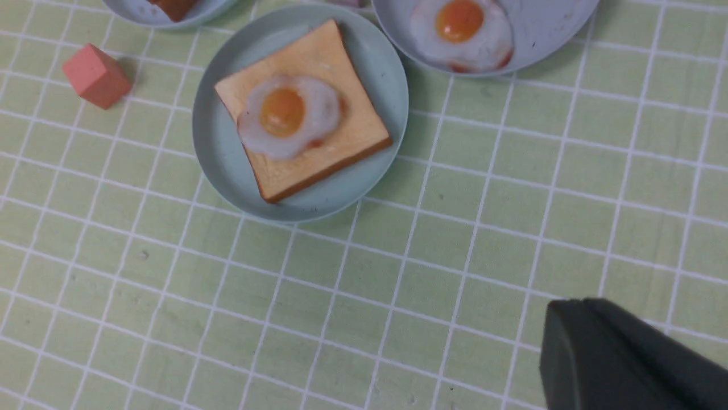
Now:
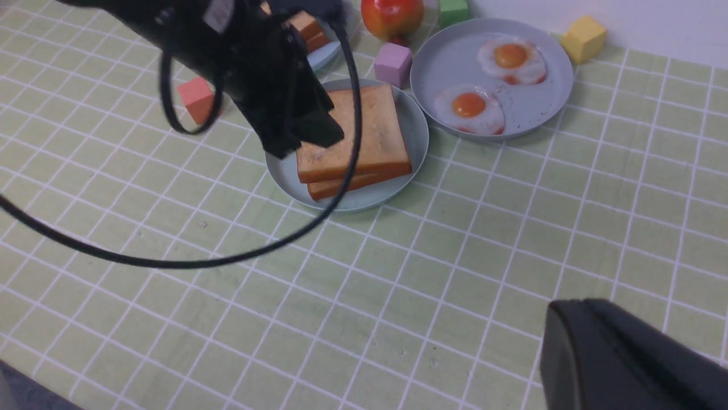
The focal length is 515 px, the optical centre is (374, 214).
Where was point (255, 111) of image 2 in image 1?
moved
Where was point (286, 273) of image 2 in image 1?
[256, 309]
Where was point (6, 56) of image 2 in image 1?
out of view
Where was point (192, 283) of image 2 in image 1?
[148, 336]
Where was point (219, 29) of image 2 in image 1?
moved
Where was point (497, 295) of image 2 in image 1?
[526, 309]
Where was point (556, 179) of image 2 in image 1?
[591, 123]
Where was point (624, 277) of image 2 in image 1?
[690, 263]
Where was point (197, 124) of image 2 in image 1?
[103, 109]
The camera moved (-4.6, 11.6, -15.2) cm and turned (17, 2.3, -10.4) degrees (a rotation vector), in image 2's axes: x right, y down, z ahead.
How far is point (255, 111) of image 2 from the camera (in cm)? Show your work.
In image 1: it moved, so can't triangulate
Estimated depth: about 38.5 cm
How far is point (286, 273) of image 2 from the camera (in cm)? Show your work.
In image 1: (256, 309)
Lens distortion: small
Corrected for the turn = (256, 309) rotated by (-17, -2.3, 10.4) degrees = (189, 454)
Shift in y = 454 - 273 = 181 px
Pixels from centre = 454 - 214 = 240 px
Depth = (focal length * move down - pixels from centre * move ahead) / shift = (515 * 11.6 - 240 * (-15.2)) / 181 = (5974 - (-3648)) / 181 = 9622 / 181 = 53.2 cm
